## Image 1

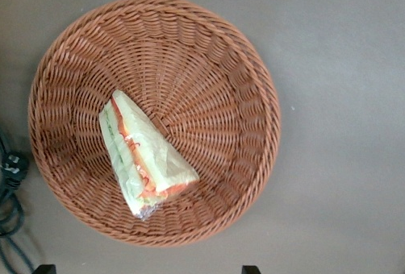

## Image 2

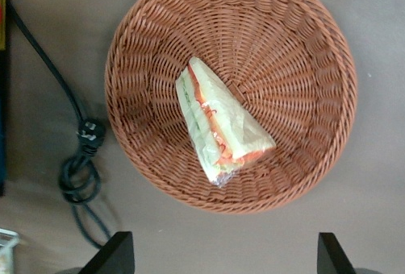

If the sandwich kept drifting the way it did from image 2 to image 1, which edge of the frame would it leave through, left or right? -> Left.
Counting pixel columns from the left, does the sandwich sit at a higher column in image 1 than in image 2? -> No.
